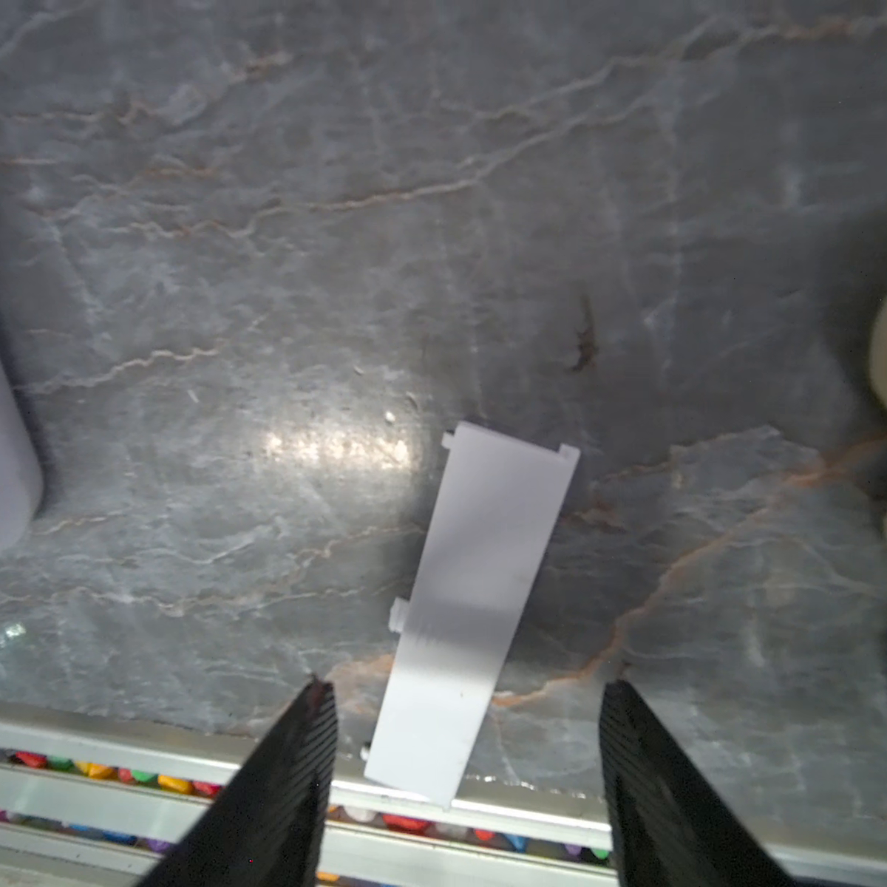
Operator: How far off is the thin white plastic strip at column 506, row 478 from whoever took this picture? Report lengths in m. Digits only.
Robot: 0.101
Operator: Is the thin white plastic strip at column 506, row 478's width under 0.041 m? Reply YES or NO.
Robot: YES
